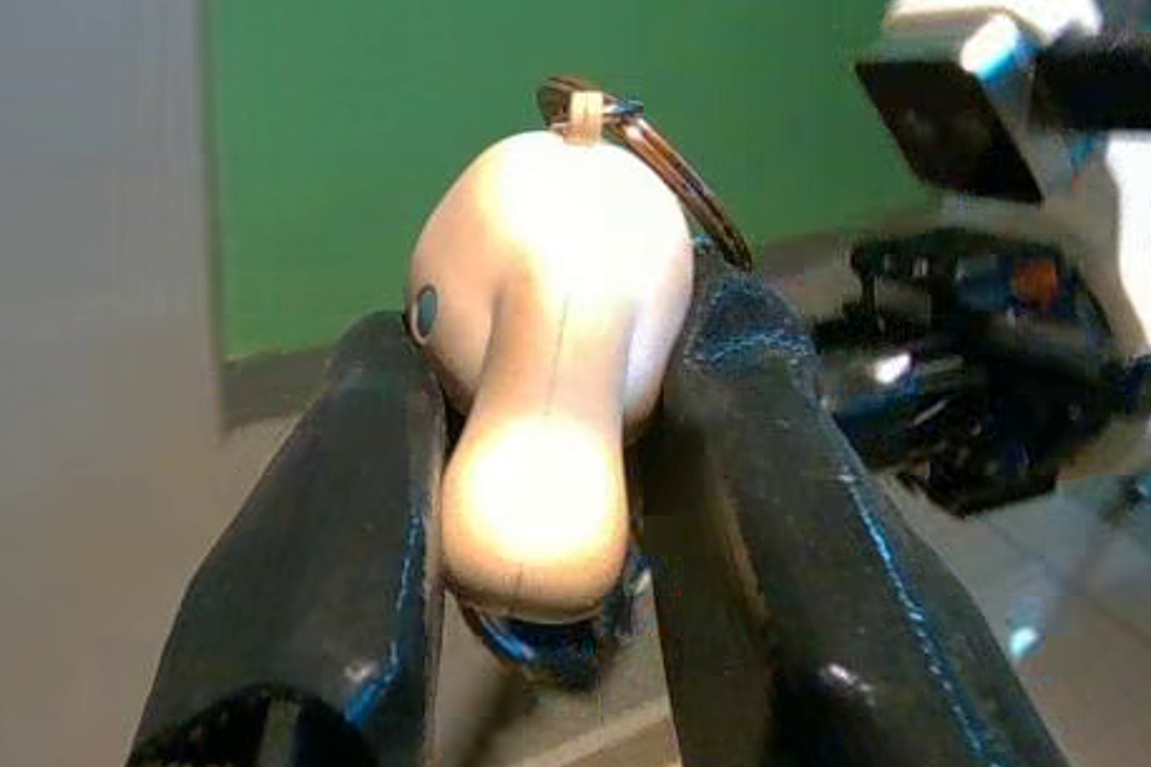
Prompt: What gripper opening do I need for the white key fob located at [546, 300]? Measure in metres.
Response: 0.022 m

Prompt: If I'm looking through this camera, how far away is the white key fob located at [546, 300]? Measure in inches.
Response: 3.1 in

